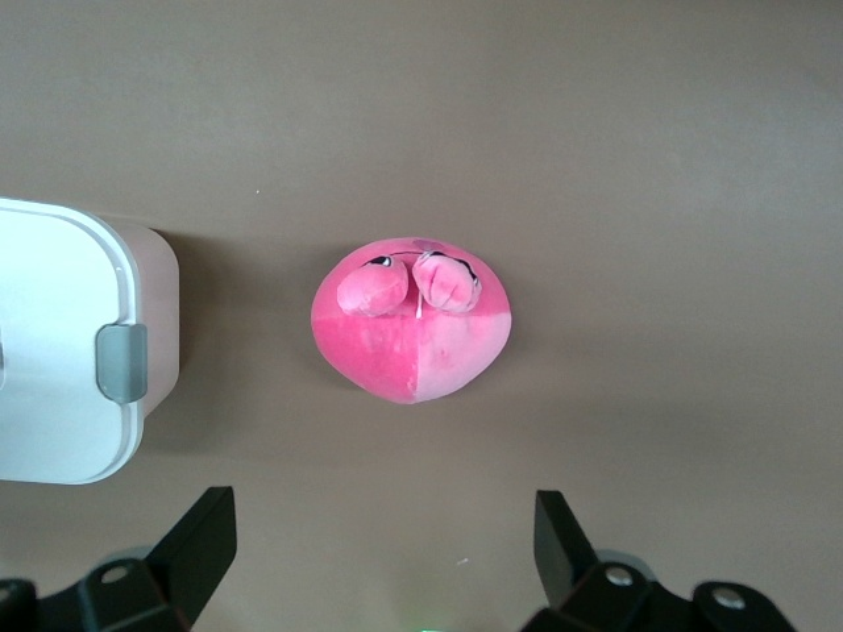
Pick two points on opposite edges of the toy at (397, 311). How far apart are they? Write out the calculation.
True size ≈ 17.5 cm
Edges: (327, 277), (494, 360)
Size in pixels = √((494 - 327)² + (360 - 277)²) = 186 px
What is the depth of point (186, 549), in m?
0.118
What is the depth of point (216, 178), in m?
0.528
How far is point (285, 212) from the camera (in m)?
0.537
